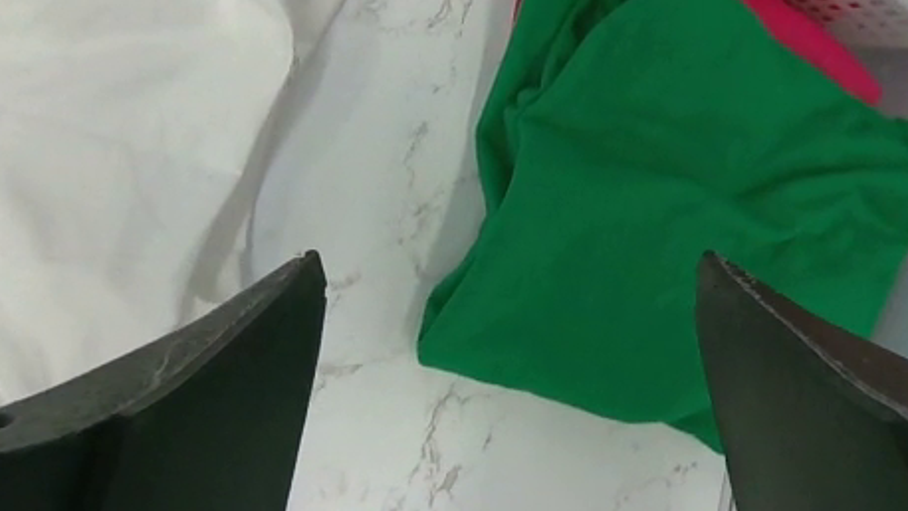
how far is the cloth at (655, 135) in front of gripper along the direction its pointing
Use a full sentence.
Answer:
In the gripper's forward direction, the gap from the tips to the cloth at (655, 135) measures 0.148 m.
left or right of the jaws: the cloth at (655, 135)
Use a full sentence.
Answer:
In the photo, the cloth at (655, 135) is found to the right of the gripper.
